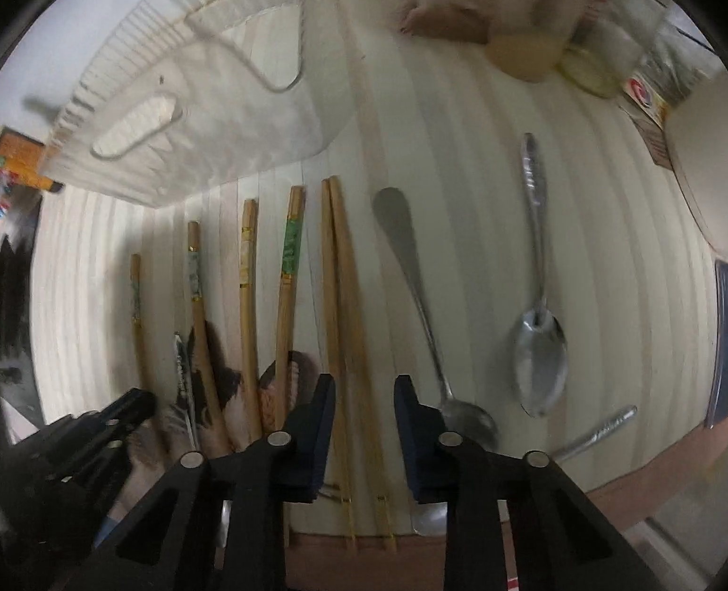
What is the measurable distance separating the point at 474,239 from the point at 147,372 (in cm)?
20.6

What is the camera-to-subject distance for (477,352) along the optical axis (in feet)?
0.411

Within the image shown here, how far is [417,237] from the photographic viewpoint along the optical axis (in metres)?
0.130

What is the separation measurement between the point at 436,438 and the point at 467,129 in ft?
0.475

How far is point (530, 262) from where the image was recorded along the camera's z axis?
0.124 m

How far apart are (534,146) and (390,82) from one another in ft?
0.292

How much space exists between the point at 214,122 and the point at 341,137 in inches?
3.65

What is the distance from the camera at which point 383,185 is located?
132mm

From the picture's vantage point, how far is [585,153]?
122mm

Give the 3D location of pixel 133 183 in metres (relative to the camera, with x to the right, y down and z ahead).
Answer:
(-0.173, -0.087, 0.157)

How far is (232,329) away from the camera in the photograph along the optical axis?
0.137 meters

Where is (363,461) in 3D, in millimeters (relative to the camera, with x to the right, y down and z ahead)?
(0, 81, 127)

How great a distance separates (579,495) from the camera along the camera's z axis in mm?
44

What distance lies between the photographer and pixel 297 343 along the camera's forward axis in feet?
0.442

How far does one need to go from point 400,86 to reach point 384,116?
2.6 cm

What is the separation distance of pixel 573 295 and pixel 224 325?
0.181 m

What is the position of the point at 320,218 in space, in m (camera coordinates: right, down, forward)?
(-0.021, -0.037, 0.135)

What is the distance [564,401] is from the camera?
0.388ft
